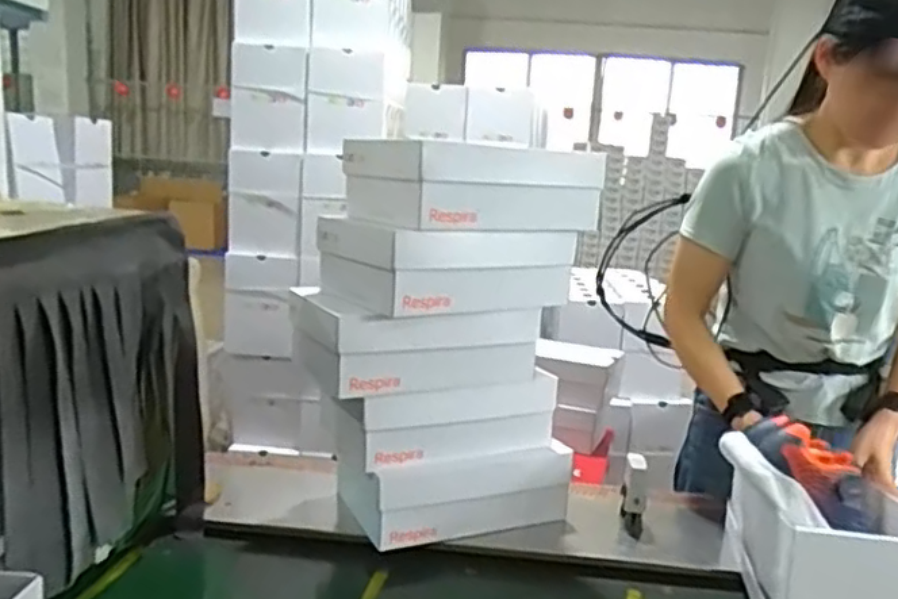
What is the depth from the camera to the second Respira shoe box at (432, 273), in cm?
114.1
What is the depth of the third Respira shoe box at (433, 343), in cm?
113.2
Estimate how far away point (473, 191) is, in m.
1.068
